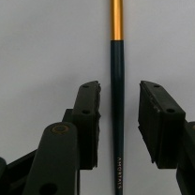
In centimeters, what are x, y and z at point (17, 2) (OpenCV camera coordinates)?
(-4.4, -5.2, 11.3)

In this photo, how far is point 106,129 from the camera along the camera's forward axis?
0.130 metres

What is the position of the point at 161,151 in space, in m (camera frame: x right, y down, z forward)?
(0.026, 0.021, 0.079)

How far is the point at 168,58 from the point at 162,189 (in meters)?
0.090

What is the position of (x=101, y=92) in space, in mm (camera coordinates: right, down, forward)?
(3, -3, 125)

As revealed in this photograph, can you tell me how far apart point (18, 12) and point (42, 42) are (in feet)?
0.067

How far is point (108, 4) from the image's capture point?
11.4 cm

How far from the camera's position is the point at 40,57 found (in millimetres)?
119

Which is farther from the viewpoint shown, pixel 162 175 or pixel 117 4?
pixel 162 175

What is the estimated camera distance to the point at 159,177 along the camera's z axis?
0.453 ft

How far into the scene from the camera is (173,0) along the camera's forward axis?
4.51 inches

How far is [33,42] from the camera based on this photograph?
118 mm

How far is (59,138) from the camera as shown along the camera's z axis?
0.068m

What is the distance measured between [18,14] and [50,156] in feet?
0.289

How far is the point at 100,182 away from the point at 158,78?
7.9cm

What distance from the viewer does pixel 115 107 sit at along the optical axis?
0.398ft

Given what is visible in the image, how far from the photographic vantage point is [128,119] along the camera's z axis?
129 mm

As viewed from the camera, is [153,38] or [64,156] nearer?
[64,156]

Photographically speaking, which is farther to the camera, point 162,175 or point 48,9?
point 162,175

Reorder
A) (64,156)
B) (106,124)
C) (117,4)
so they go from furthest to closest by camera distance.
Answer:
(106,124), (117,4), (64,156)

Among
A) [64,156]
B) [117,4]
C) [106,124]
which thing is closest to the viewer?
[64,156]

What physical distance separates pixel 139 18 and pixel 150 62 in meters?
0.026

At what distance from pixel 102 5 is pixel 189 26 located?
0.173ft
